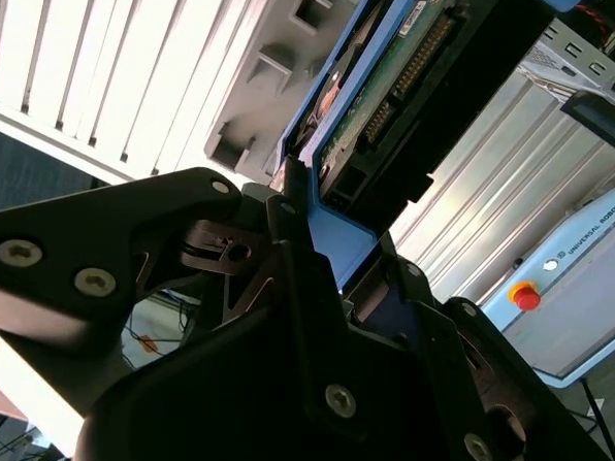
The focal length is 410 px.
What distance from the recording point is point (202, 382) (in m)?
0.064

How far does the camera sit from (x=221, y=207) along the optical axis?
10.4cm

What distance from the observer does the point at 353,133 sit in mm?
133

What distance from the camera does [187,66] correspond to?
17.20 inches

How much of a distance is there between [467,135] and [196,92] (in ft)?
1.019

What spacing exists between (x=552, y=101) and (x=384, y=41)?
0.405m

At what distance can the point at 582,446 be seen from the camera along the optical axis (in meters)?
0.091

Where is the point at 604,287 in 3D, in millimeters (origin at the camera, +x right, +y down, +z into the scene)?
(392, 75, 541)

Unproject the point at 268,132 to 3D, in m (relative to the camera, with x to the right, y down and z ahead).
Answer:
(-0.044, -0.110, 0.460)

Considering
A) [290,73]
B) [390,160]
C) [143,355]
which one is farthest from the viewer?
[143,355]

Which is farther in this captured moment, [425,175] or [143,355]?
[143,355]

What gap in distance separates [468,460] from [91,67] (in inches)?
19.76

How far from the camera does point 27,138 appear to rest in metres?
0.475

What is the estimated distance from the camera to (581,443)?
91 mm

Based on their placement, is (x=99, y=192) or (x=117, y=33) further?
(x=117, y=33)

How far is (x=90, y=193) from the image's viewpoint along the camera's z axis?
8.5cm

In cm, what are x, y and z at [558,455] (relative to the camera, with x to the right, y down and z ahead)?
(5.2, 4.7, 8.5)

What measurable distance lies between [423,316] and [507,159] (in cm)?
44.8

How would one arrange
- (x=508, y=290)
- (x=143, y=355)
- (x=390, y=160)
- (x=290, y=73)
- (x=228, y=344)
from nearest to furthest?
(x=228, y=344)
(x=390, y=160)
(x=290, y=73)
(x=508, y=290)
(x=143, y=355)

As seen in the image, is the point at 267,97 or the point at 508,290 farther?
the point at 508,290

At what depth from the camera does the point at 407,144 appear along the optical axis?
0.124 metres

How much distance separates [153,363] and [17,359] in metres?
0.021

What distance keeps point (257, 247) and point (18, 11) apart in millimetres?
472
